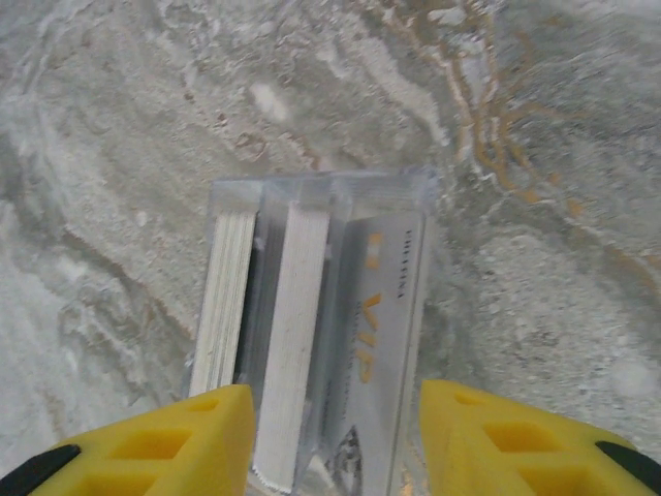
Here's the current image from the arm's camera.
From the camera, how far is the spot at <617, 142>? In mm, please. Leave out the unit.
141
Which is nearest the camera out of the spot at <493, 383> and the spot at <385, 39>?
spot at <493, 383>
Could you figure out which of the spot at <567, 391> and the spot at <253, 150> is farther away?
spot at <253, 150>
